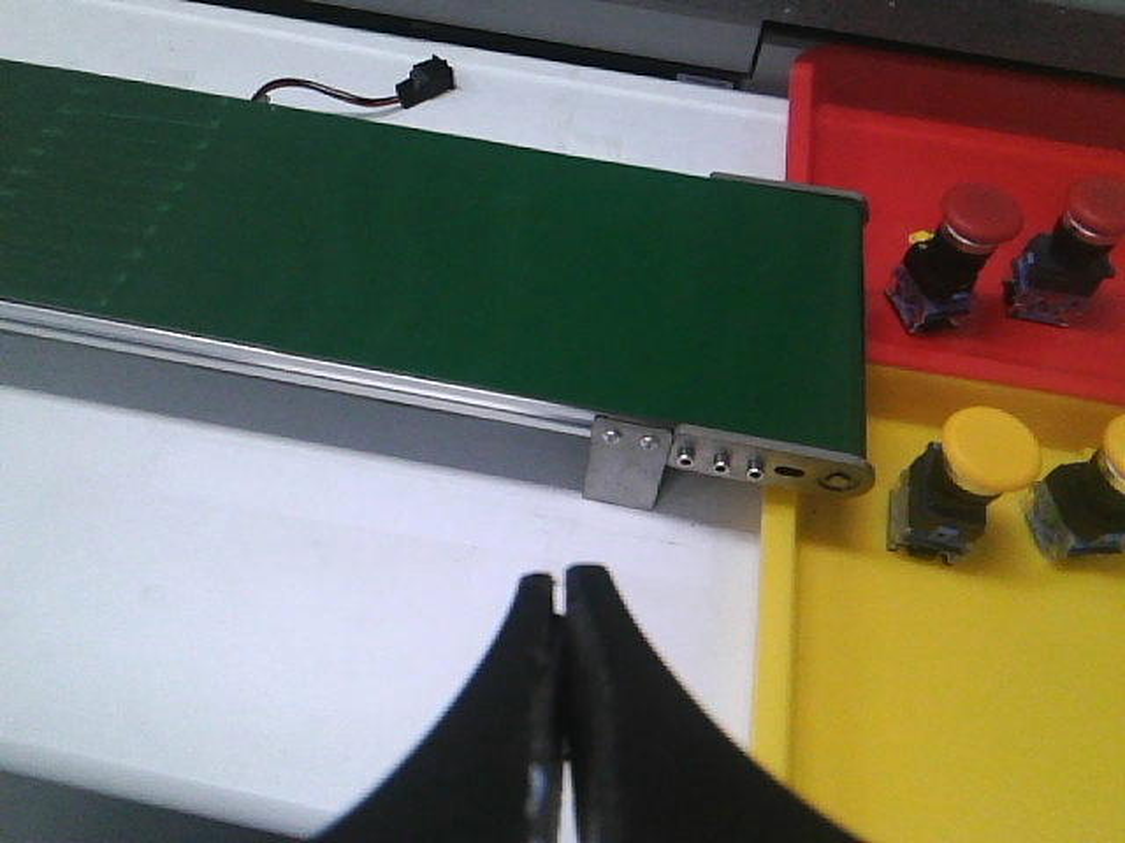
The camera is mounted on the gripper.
68 millimetres: is the yellow button at x=990, y=446 wider than that? -> no
Please work out how wide the red button at x=978, y=211 is. Measure in mm. Roughly is fine. -> 36 millimetres
What depth does the camera see the red button at x=978, y=211 at, in mm? Roughly is fine. -> 410 millimetres
In terms of depth, which comes first from the camera: the red tray at x=897, y=127 or the yellow tray at x=939, y=701? -> the yellow tray
I want to know how far the yellow button at x=990, y=446 is from the camera. Measure in mm. Roughly is fine. -> 337 millimetres
